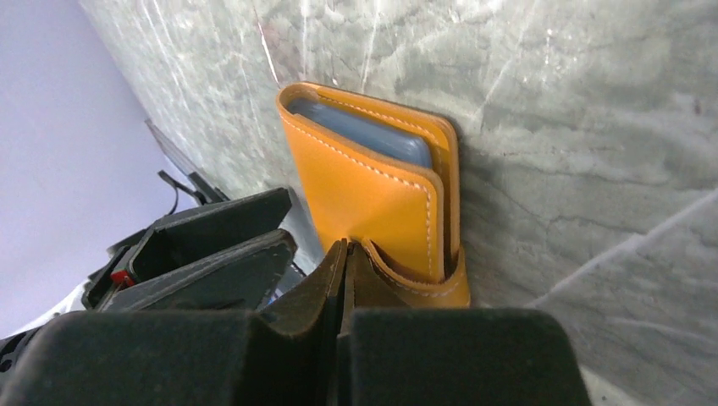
1. What's the range from the camera to point (44, 151)?
A: 54.7 centimetres B: 34.4 centimetres
A
2. Estimate how far from the lens point (35, 48) is.
A: 91.1 centimetres B: 49.2 centimetres
B
3. how far apart point (490, 290) and point (356, 241)
A: 2.4 centimetres B: 5.0 centimetres C: 1.2 centimetres
B
4. Point (497, 89) from point (605, 291), distance?
A: 11.7 centimetres B: 24.5 centimetres C: 5.5 centimetres D: 51.7 centimetres
C
5. How far away from the viewer does point (115, 293) sit?
A: 16.7 centimetres B: 8.9 centimetres
A
6. Please estimate how far point (44, 151) lies from point (115, 293).
A: 179.2 centimetres B: 98.6 centimetres C: 54.3 centimetres D: 29.9 centimetres
C
7. I need to know: is point (356, 241) over 8 centimetres from the camera?
A: Yes B: No
A
8. What depth does the camera see point (605, 291) at?
A: 19.2 centimetres B: 1.9 centimetres C: 4.0 centimetres D: 8.8 centimetres
D
